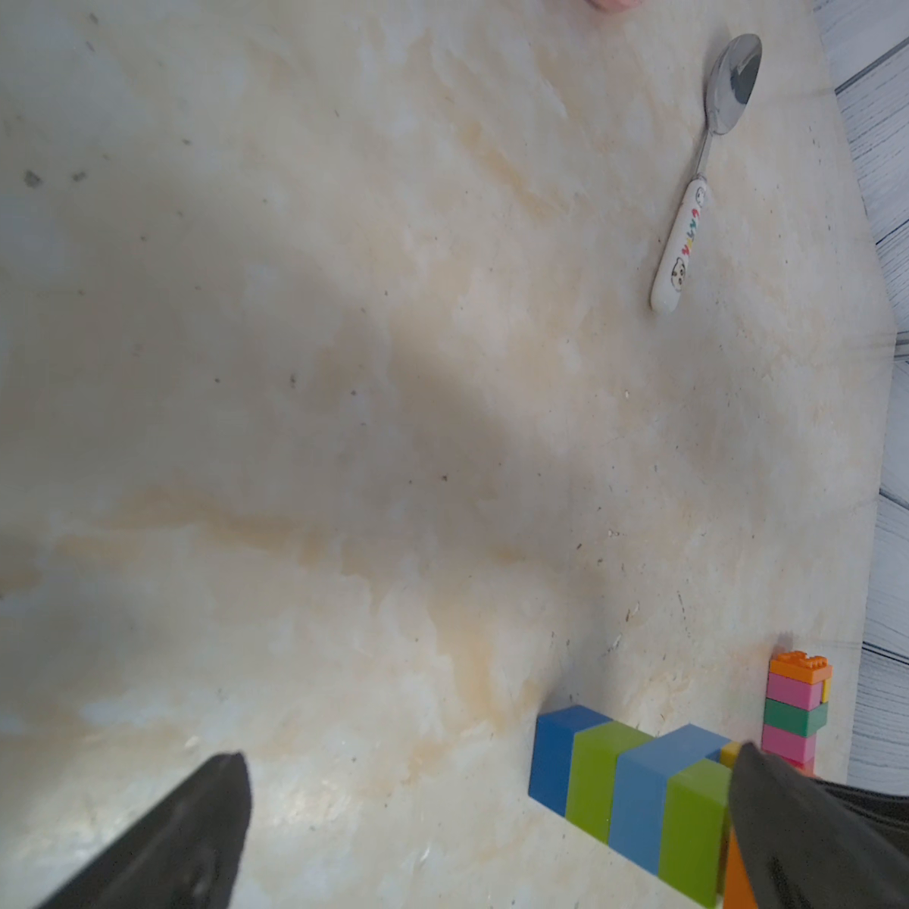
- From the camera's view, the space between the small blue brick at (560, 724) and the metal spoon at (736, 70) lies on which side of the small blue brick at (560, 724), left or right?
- right
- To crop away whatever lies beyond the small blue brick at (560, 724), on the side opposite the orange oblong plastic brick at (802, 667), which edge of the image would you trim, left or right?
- left
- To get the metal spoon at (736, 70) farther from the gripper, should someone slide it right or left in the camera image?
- right
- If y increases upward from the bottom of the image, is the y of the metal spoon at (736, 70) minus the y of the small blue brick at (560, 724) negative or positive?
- positive
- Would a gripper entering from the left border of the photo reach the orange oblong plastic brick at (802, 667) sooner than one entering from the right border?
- no
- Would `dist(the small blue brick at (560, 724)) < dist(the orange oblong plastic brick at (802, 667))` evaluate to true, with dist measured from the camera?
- yes
